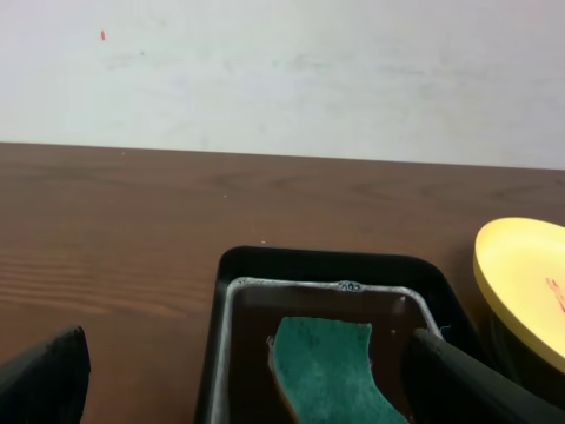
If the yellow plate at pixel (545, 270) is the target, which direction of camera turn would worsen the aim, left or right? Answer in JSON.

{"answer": "left"}

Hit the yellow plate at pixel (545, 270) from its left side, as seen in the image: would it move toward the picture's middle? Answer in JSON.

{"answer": "no"}

